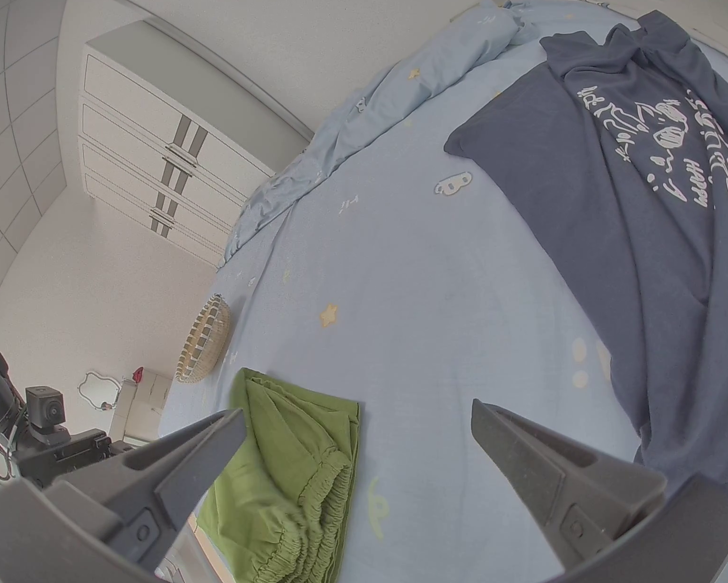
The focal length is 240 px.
further back: the surface at <351, 453> or the surface at <362, 137> ... the surface at <362, 137>
further back: the surface at <524, 394> or the surface at <239, 314> ... the surface at <239, 314>
further back: the surface at <286, 183> or the surface at <243, 392> ... the surface at <286, 183>
the surface at <343, 169> observed depth ... 59 centimetres
Distance (the surface at <239, 314>, the surface at <343, 169>) ... 47 centimetres
3D distance between the surface at <524, 394> and the surface at <351, 453> ... 15 centimetres
the surface at <243, 392> distance from the surface at <362, 137> ... 61 centimetres
